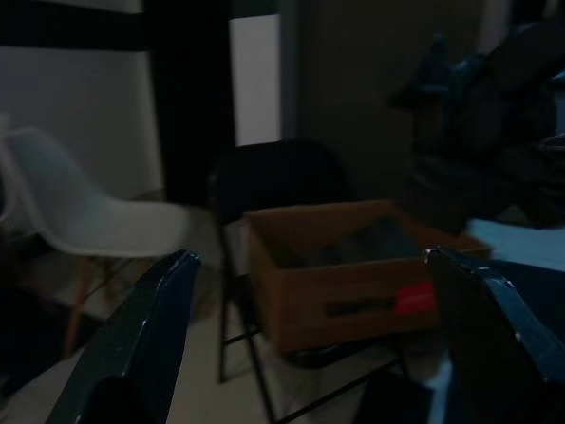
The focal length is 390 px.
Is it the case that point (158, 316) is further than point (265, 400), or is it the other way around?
point (265, 400)

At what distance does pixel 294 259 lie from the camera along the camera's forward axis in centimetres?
94.7

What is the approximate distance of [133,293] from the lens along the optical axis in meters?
0.083

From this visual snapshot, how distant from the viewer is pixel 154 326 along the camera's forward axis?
0.076 meters

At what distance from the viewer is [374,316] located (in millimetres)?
748

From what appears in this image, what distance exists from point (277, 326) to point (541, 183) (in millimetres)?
597

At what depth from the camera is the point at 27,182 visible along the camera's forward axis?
102.2 cm

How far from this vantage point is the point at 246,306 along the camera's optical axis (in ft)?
2.868

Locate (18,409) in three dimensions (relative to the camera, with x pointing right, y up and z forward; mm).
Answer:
(-688, -515, 1011)

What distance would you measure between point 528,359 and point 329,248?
0.759 meters

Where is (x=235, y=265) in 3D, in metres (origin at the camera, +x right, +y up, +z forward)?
(-0.108, -0.122, 0.897)

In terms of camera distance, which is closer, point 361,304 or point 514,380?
point 514,380

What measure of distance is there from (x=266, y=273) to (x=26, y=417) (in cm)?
77.7

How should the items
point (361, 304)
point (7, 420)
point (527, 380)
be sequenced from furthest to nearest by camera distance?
point (7, 420) → point (361, 304) → point (527, 380)

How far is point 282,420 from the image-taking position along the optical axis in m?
0.833

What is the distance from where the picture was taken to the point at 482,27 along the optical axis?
0.890 m
